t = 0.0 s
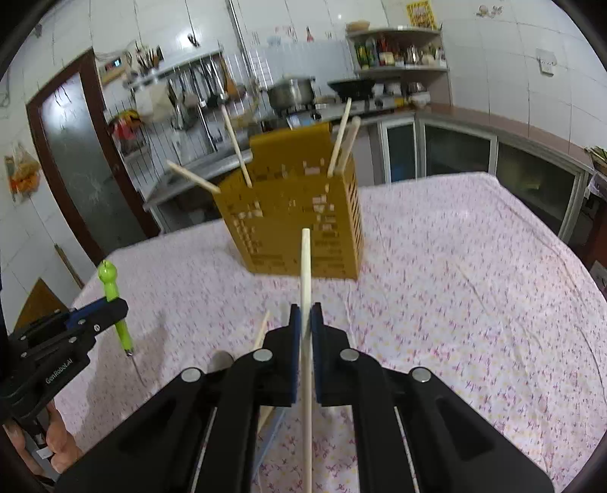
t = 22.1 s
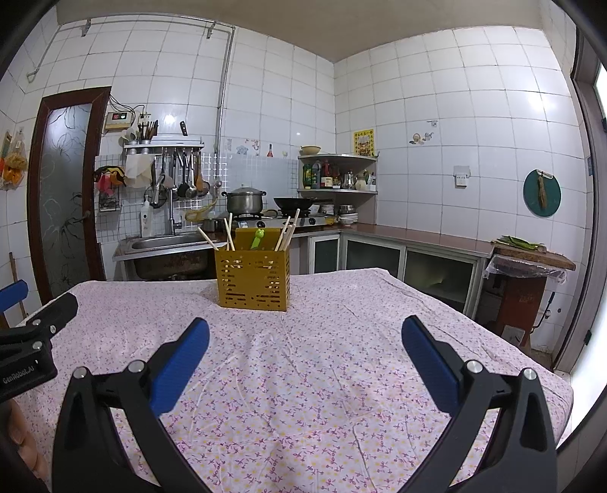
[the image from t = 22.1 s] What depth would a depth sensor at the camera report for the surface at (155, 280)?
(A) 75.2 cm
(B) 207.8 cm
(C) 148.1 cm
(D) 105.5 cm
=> (D)
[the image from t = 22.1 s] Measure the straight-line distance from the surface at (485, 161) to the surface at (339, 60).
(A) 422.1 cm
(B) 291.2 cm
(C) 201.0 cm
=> (C)
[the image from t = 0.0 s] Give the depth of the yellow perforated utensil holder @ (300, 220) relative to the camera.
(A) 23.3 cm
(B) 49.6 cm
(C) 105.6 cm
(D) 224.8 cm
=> (A)
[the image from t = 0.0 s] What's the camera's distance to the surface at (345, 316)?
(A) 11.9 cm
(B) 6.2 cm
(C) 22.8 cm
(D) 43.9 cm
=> (C)
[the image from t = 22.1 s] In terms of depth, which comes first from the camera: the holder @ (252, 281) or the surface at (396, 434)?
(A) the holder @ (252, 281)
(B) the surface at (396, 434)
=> (B)
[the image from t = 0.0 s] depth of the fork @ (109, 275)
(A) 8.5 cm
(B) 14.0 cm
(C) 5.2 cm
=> (B)
